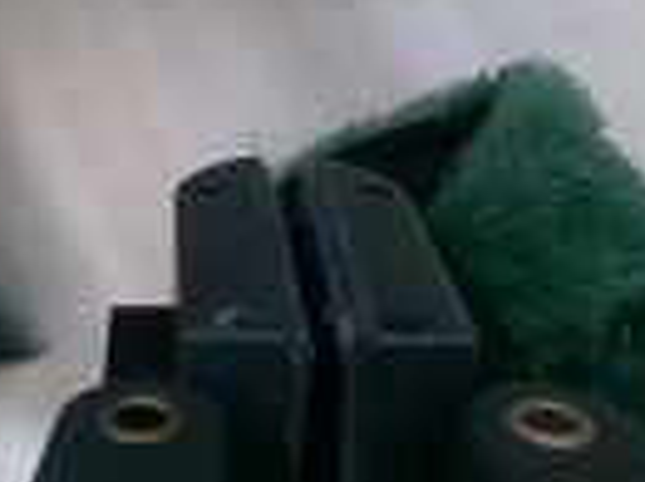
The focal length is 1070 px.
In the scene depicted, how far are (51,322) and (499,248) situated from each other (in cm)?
5.8

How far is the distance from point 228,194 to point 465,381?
2.8 cm

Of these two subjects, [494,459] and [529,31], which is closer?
[494,459]

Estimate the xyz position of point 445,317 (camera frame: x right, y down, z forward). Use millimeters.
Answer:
(8, 5, 72)

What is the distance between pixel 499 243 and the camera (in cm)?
8.9

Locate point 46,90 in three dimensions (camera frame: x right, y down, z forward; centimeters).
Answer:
(-3.6, -2.0, 13.6)

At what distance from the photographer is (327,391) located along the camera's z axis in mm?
75

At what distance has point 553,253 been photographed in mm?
87

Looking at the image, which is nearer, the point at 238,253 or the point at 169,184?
the point at 238,253

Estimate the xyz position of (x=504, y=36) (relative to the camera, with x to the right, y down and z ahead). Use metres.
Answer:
(0.023, -0.026, 0.138)

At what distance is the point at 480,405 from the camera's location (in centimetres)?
6.9

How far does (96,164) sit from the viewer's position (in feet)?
0.433

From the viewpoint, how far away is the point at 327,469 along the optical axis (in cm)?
7.5

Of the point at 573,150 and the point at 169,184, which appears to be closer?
the point at 573,150

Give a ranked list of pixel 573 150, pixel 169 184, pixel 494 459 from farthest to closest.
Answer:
1. pixel 169 184
2. pixel 573 150
3. pixel 494 459

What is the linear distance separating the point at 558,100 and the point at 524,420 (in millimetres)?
37

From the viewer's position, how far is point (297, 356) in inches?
2.75

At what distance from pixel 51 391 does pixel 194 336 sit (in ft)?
0.187

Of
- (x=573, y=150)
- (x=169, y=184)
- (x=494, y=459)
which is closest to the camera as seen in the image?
(x=494, y=459)

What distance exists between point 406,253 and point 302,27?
0.217ft

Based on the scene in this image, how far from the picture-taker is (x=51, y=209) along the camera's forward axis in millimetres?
130

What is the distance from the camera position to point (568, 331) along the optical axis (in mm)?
86

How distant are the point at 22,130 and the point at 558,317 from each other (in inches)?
3.02
